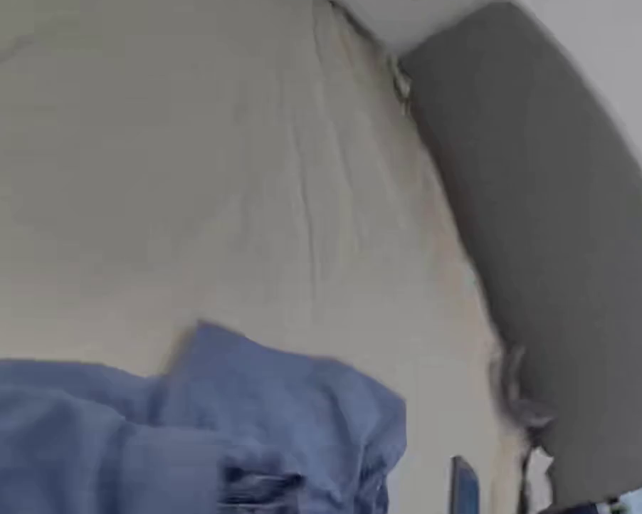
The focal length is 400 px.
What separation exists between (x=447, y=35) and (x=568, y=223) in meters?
0.862

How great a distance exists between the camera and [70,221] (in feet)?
0.784

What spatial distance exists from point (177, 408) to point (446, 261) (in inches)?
29.59

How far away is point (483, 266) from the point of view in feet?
3.114

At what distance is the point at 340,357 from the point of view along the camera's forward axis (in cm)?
40.7

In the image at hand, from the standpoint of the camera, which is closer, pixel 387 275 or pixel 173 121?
pixel 173 121

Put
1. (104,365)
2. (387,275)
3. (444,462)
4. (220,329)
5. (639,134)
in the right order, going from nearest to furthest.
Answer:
(104,365) < (220,329) < (444,462) < (387,275) < (639,134)

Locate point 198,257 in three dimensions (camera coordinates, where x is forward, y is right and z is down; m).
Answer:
(0.318, -0.097, -0.003)

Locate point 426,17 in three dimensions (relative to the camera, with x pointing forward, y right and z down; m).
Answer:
(1.238, 0.312, -0.846)

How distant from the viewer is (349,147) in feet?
2.275

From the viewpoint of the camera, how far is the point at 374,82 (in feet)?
3.575

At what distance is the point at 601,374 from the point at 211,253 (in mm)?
795

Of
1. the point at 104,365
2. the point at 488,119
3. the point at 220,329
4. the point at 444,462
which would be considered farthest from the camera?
the point at 488,119

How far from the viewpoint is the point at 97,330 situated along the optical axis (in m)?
0.222

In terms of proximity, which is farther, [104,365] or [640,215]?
[640,215]

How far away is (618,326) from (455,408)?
1.472ft

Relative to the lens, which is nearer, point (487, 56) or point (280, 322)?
point (280, 322)

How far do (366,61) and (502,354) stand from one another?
35.35 inches

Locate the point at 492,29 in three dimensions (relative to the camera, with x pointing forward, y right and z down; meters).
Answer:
(1.219, 0.541, -0.834)

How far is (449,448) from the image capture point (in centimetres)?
51.0

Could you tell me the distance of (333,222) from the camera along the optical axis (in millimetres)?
528

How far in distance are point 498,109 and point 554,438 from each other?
92.4 cm

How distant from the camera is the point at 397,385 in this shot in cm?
47.5
